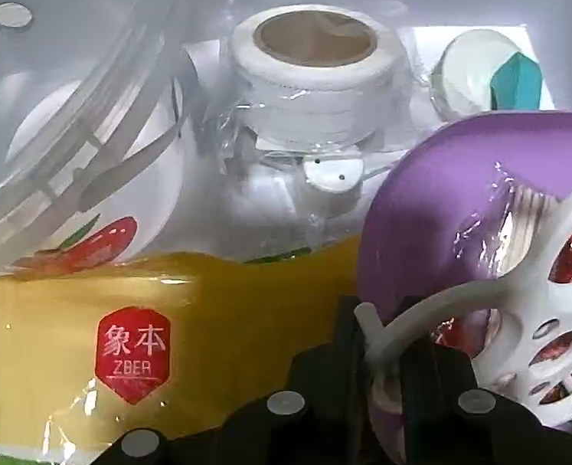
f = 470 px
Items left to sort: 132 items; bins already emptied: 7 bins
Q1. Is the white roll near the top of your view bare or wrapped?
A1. wrapped in clear plastic

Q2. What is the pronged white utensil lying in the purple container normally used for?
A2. eating food

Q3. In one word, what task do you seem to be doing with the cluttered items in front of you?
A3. picking

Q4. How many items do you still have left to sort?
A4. 132 items

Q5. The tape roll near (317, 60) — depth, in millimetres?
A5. 150 mm

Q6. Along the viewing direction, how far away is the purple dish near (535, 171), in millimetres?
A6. 134 mm

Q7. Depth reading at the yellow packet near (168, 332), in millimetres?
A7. 137 mm

